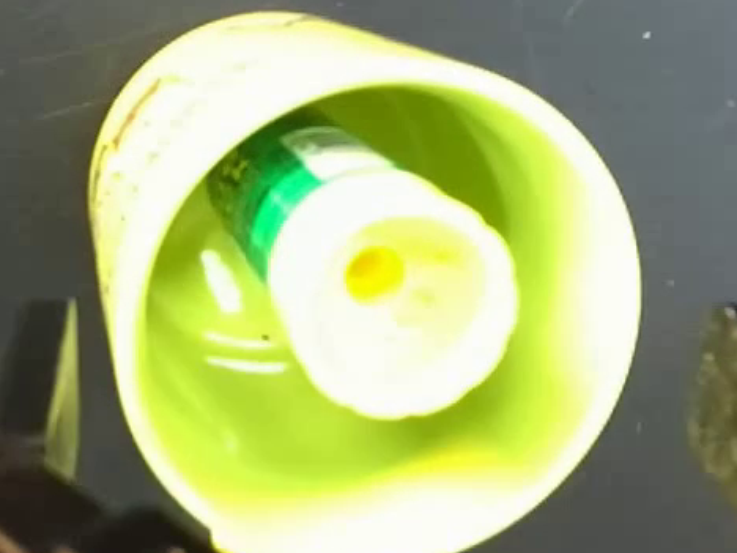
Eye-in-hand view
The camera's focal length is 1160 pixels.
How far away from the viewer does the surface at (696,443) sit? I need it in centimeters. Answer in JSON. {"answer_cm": 17.3}
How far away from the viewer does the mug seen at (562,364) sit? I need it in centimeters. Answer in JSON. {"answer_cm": 19.9}
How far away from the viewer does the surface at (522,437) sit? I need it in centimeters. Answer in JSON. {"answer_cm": 20.0}
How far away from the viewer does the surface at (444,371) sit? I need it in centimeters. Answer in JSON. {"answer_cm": 17.0}
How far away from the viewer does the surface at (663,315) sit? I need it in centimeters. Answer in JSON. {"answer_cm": 31.8}
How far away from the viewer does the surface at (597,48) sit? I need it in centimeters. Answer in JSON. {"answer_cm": 28.9}
